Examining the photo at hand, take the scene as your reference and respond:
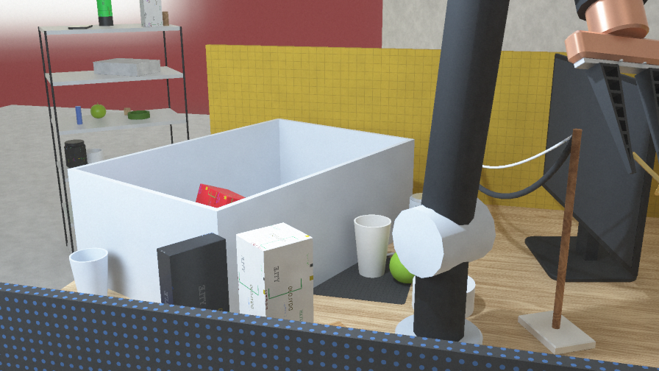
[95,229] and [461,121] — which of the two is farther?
[95,229]

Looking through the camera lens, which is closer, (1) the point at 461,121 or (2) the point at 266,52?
(1) the point at 461,121

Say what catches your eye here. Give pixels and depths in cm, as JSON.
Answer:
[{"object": "monitor", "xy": [599, 183], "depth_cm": 124.2}, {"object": "cup", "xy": [372, 244], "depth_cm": 125.9}]

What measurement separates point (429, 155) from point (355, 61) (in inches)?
32.56

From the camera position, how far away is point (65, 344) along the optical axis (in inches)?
31.00

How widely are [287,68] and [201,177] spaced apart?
0.42 m

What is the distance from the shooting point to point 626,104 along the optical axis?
44.30 inches

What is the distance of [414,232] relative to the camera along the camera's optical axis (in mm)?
941

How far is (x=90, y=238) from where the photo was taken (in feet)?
4.08

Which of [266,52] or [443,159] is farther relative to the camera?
[266,52]

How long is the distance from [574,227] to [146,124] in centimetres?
189.4

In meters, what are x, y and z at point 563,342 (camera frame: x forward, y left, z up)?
(1.025, -0.365, -0.245)

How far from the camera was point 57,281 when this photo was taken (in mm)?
2737

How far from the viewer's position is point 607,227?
1.21 metres

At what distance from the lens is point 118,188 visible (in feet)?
3.76

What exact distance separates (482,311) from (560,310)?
144 mm

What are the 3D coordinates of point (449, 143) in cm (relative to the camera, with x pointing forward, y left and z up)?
(88.4, -16.1, 5.6)

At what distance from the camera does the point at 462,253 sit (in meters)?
0.93
